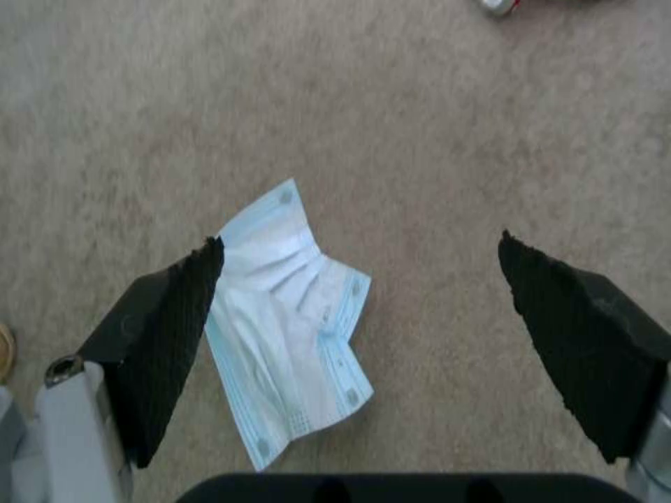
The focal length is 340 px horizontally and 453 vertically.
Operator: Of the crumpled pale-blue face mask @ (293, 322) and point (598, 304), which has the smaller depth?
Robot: point (598, 304)
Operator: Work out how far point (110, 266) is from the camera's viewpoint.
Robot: 25.5 centimeters
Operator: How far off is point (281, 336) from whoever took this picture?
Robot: 18.2 centimeters
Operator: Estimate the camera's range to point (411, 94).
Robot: 26.6 centimeters
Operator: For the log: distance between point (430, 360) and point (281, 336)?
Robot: 9.0 centimeters
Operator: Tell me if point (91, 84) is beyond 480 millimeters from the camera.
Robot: no
